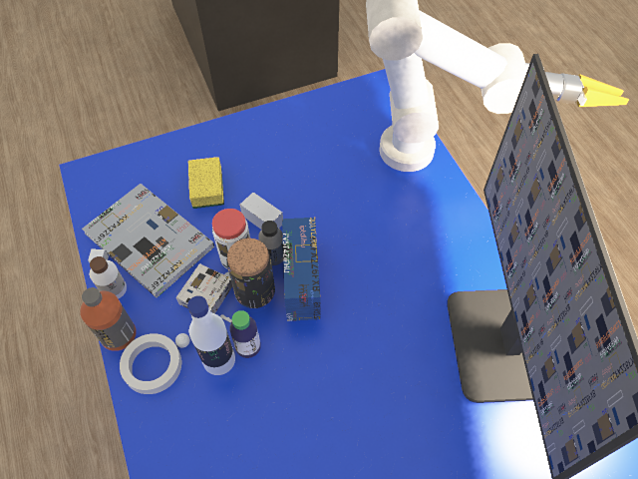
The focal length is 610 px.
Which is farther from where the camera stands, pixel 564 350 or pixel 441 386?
pixel 441 386

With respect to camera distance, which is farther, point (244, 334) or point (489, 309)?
point (489, 309)

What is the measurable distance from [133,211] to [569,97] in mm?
931

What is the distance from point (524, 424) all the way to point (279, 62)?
5.822 feet

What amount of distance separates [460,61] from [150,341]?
77.7 centimetres

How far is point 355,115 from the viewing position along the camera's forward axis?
145.8cm

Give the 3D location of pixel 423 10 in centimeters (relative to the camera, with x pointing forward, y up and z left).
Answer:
(284.1, 106.7, -48.6)

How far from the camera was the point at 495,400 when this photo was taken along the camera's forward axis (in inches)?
42.46

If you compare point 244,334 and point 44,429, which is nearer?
point 244,334

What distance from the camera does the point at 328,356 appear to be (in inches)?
44.64

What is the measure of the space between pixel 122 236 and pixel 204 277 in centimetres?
21.2

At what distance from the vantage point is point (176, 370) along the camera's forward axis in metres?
1.101

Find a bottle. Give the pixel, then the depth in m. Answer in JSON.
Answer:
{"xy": [107, 319], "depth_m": 1.049}

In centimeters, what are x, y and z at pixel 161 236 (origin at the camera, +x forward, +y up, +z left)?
(125.7, 0.7, 32.4)

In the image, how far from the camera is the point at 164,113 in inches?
98.60

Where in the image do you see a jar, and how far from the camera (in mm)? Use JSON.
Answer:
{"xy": [251, 272], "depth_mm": 1070}

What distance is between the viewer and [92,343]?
1.966m

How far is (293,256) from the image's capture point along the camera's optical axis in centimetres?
113.7

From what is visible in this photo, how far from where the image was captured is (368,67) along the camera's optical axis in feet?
8.664
